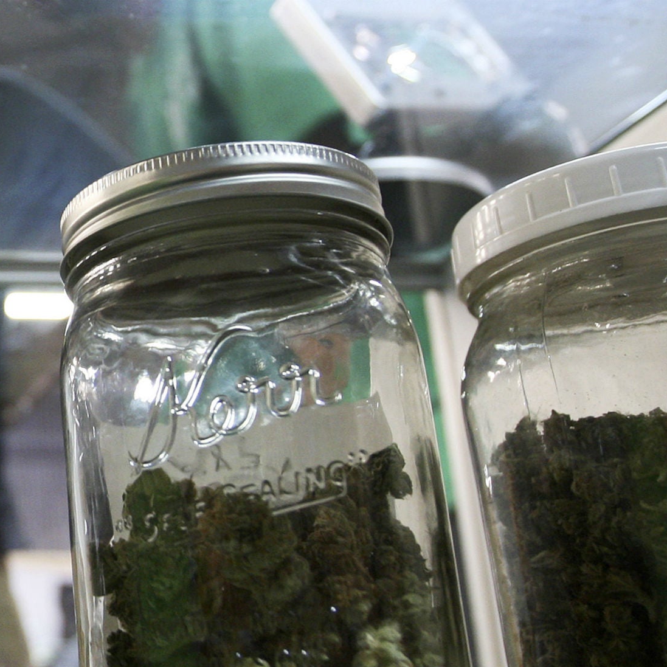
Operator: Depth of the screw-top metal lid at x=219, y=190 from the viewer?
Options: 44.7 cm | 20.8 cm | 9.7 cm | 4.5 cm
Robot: 44.7 cm
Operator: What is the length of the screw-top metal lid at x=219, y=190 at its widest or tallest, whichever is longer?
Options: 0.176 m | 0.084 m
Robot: 0.084 m
